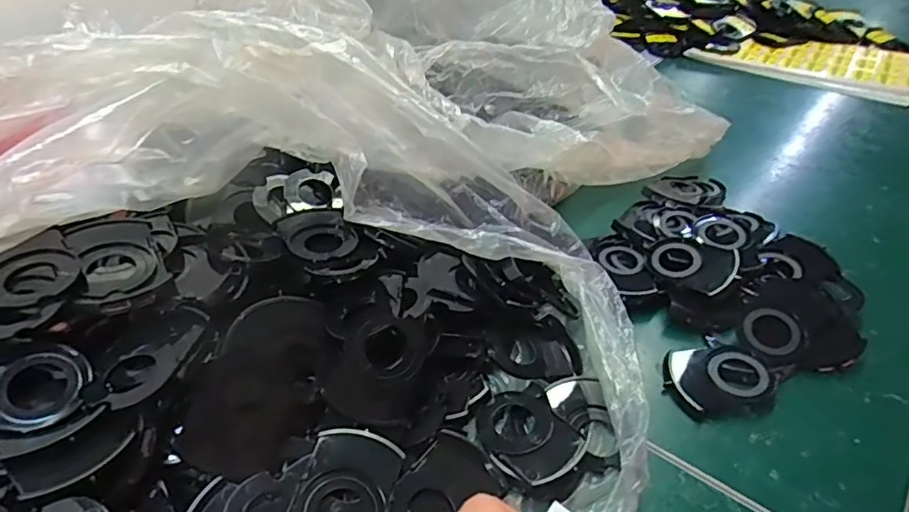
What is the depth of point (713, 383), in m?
0.433
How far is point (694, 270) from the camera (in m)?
0.508
